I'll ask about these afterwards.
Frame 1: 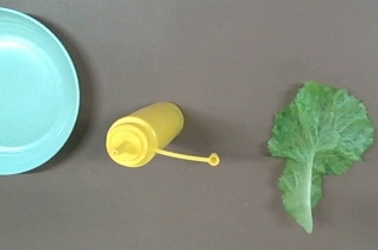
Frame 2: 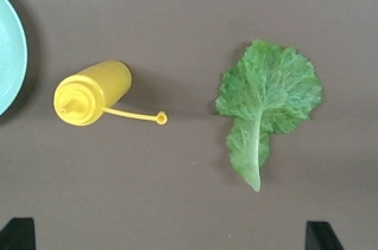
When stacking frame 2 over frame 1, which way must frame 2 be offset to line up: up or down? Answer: down
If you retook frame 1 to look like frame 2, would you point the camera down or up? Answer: down
